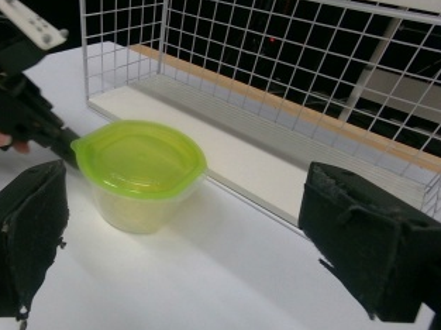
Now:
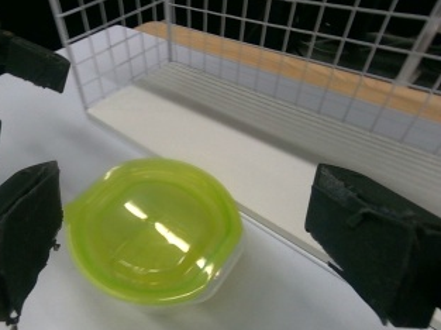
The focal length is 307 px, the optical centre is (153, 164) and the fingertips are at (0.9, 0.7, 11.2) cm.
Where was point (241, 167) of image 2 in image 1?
[216, 149]
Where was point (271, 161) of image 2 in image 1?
[239, 148]
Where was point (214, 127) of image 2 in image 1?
[196, 122]
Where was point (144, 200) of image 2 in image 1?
[136, 146]
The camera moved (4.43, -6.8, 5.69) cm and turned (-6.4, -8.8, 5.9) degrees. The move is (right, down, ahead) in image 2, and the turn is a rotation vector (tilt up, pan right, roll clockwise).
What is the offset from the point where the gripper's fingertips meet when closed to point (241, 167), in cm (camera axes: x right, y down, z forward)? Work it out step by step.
In image 1: (216, 149)
Lens distortion: small
Without the rotation = (216, 149) rotated by (6.4, 8.8, -5.9) degrees = (264, 103)
Shift in y = 103 - 167 = -64 px
Pixels from centre = 103 - 164 = -61 px
Depth = (focal length × move down - pixels from centre × move ahead) / shift = (307 × (-6.8) - (-61) × 5.69) / (-64) = (-2087.6 - (-347.09)) / (-64) = -1740.51 / (-64) = 27.2 cm
Right of the camera = (x - centre x) × depth / focal length = (241 - 153) × 27.2 / 307 = 7.8 cm
Down from the camera = (y - centre y) × depth / focal length = (167 - 164) × 27.2 / 307 = 0.3 cm
Offset = (right, down, depth) - fingertips = (7.8, 0.3, 27.2) - (0.9, 0.7, 11.2) = (6.9, -0.4, 16.0) cm
If I closed now, would that point be between the fingertips? no
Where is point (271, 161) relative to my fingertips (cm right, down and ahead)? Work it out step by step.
In image 1: (239, 148)
Lens distortion: small
Without the rotation = (239, 148) rotated by (6.4, 8.8, -5.9) degrees = (290, 99)
Shift in y = 99 - 161 = -62 px
Pixels from centre = 99 - 164 = -65 px
Depth = (focal length × move down - pixels from centre × move ahead) / shift = (307 × (-6.8) - (-65) × 5.69) / (-62) = (-2087.6 - (-369.85)) / (-62) = -1717.75 / (-62) = 27.7 cm
Right of the camera = (x - centre x) × depth / focal length = (271 - 153) × 27.7 / 307 = 10.6 cm
Down from the camera = (y - centre y) × depth / focal length = (161 - 164) × 27.7 / 307 = -0.3 cm
Offset = (right, down, depth) - fingertips = (10.6, -0.3, 27.7) - (0.9, 0.7, 11.2) = (9.7, -1.0, 16.5) cm
If I closed now, would that point be between the fingertips? no
